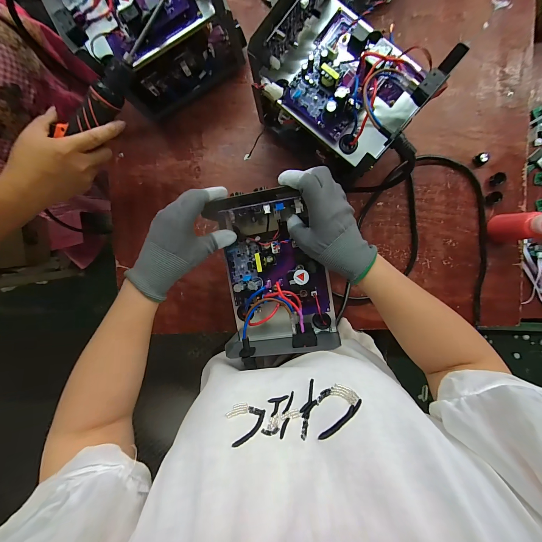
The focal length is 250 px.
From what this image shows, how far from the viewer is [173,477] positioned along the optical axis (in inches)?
7.86

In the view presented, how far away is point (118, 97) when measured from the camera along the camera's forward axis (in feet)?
1.204

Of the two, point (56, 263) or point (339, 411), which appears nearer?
point (339, 411)

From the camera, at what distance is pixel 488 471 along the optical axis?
0.595ft

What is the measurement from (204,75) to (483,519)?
2.144 feet

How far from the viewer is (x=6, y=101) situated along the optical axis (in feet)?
1.304

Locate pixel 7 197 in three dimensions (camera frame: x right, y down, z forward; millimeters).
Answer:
(-364, -101, 351)

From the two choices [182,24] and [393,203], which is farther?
[393,203]

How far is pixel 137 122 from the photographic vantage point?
52.8cm

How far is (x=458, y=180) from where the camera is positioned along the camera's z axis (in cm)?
46.5

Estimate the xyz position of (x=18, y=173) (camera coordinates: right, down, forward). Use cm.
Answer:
(-34.2, -13.3, 34.5)

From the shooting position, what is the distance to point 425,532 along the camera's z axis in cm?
15.1

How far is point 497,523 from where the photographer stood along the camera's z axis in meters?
0.155

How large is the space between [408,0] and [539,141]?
1.222 feet

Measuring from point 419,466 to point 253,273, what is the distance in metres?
0.270

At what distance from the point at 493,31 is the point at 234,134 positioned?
48.1 centimetres

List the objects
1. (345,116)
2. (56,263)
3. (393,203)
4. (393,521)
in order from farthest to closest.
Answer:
(56,263) → (393,203) → (345,116) → (393,521)

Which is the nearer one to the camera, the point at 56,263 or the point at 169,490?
the point at 169,490

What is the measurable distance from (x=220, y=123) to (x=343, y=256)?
381mm

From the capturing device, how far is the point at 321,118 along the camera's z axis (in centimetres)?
34.8

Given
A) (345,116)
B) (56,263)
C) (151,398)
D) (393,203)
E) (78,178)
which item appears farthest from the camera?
(56,263)

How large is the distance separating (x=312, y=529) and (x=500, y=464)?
0.140m

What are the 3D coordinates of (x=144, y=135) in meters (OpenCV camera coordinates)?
(-0.261, -0.280, 0.525)
